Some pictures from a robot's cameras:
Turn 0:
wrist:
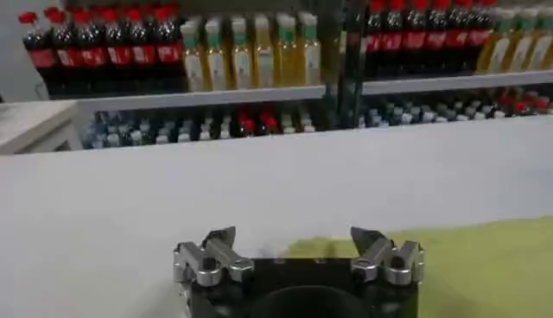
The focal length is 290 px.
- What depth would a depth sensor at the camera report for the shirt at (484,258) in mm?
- 223 millimetres, roughly.
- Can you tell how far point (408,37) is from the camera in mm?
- Close to 886 millimetres.
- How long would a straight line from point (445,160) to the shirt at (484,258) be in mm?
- They're about 164 millimetres apart.
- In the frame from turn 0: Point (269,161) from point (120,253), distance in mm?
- Close to 195 millimetres.
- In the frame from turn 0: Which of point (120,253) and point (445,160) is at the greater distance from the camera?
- point (445,160)
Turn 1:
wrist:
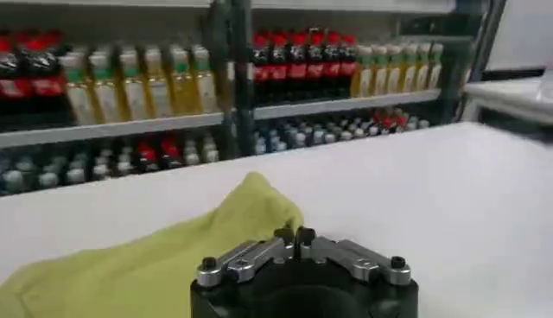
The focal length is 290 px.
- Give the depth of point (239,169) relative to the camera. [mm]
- Looks like 478 millimetres.
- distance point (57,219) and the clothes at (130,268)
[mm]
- ~144 millimetres
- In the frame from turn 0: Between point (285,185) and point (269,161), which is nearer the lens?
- Point (285,185) is closest.
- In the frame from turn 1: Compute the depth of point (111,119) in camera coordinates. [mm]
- It's 862 millimetres away.
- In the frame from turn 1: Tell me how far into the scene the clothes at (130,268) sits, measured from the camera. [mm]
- Close to 287 millimetres.
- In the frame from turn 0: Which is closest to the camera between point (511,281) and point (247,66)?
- I'd say point (511,281).
